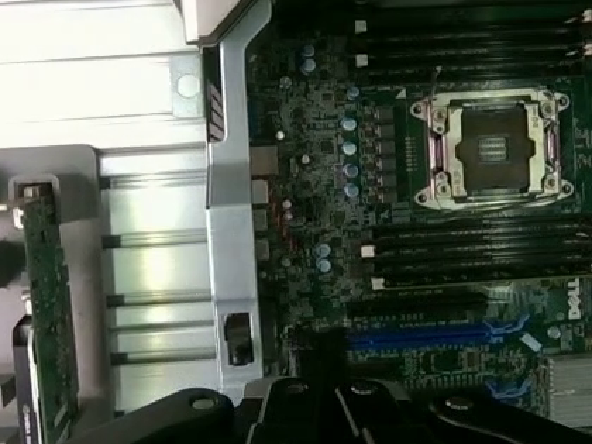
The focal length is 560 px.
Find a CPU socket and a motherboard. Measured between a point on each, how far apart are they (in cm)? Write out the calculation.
CPU socket: at (492, 138), depth ≈ 34.8 cm
Motherboard: at (482, 181), depth ≈ 34.8 cm
Offset across the image ≈ 2.7 cm
Depth offset = 34.8 - 34.8 = 0.0 cm
Distance = sqrt(offset across the image^2 + depth offset^2) = sqrt(2.7^2 + 0.0^2) = 2.7 cm
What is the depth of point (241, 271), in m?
0.202
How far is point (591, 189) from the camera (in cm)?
35.3
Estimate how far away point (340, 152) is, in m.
0.348
